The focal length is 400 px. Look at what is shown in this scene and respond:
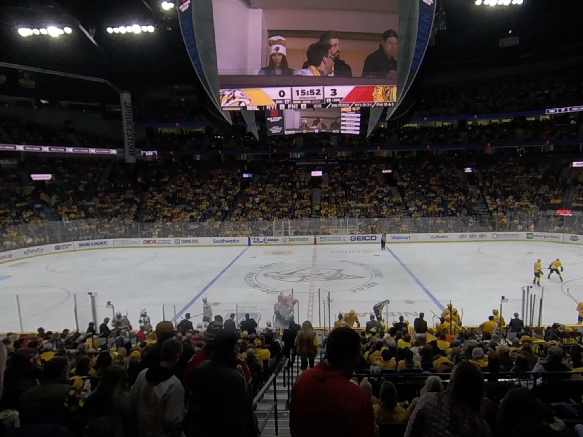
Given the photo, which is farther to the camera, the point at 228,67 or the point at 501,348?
the point at 228,67

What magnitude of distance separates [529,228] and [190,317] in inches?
882

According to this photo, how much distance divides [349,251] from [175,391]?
20.5 meters

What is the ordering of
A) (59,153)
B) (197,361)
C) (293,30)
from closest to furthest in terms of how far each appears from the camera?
1. (197,361)
2. (293,30)
3. (59,153)

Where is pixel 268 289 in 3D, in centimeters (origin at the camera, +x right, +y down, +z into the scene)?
(-83, 269, 1526)

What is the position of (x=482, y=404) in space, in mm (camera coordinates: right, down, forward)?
(1395, 1357, 2852)

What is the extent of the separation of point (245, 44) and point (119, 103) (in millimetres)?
31627

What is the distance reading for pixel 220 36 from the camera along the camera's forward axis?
8.99 m

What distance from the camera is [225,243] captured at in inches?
1039

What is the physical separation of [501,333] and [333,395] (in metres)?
7.98

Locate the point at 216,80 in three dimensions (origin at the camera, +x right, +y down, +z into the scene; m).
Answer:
(-1.64, -3.04, 9.02)

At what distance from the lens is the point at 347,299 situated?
13386 millimetres

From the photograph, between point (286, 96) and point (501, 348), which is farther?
point (286, 96)

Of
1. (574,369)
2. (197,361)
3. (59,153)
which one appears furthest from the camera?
(59,153)

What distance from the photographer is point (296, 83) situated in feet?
32.3

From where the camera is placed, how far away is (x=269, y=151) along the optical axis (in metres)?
36.8

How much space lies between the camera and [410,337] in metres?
7.28

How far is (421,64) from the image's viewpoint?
30.9 ft

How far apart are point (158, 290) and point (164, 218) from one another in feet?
53.7

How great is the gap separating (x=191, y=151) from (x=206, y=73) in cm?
2961

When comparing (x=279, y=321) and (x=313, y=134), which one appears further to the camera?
(x=313, y=134)

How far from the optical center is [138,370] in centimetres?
410

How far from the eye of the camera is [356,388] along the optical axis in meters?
2.10
